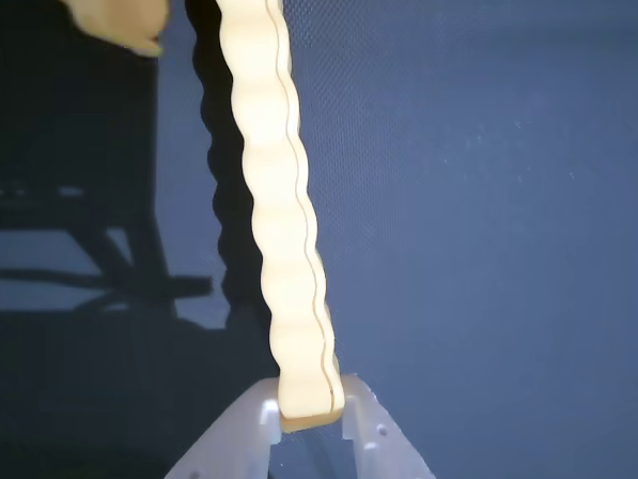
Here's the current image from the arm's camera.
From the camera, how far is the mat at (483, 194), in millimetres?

Close to 132 mm.

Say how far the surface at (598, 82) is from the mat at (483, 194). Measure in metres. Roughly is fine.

Somewhere around 0.04 m.

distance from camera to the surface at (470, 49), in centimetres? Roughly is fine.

Close to 12 cm.

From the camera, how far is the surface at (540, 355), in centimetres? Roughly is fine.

The surface at (540, 355) sits about 14 cm away.

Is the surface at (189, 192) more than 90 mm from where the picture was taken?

Yes

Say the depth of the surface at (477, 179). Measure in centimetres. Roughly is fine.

Close to 13 cm.

